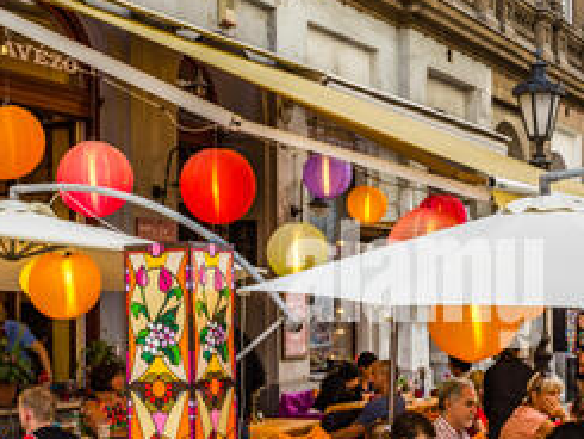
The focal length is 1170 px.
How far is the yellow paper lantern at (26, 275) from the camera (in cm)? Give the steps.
Opposite edges: (35, 256), (25, 294)
Actual size ≈ 28.0 cm
Size in the image = √((35 − 25)² + (294 − 256)²) = 39 px
Distance from the camera = focal length × actual size ÷ size in the image = 1170 × 28.0 ÷ 39 = 840.0 cm
